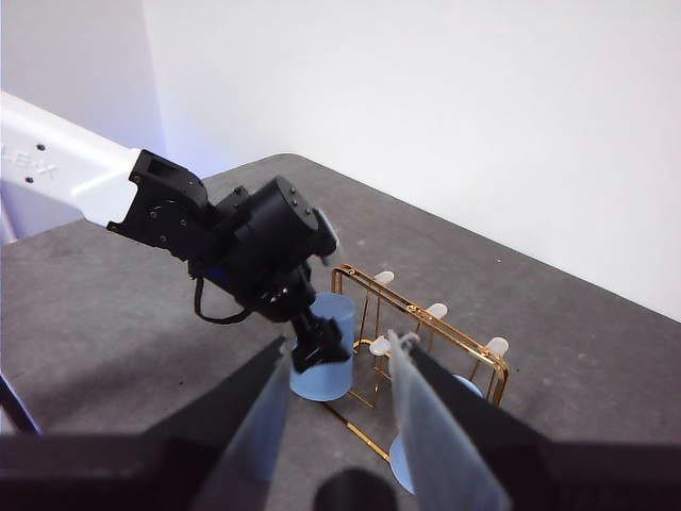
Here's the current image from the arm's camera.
### Does the end effector need a leftward or rightward shift to align with the ribbed blue plastic cup seen at (325,382)? Answer in JSON.
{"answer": "left"}

### I need the approach-axis distance from the fingertips to the ribbed blue plastic cup seen at (325,382). I need it in cm. Answer in JSON.
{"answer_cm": 34.0}

### How far up or down in the gripper frame must the TCP shift to be aligned with the ribbed blue plastic cup seen at (325,382)? I need it in cm. Answer in JSON. Positive means up.
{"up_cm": -26.1}

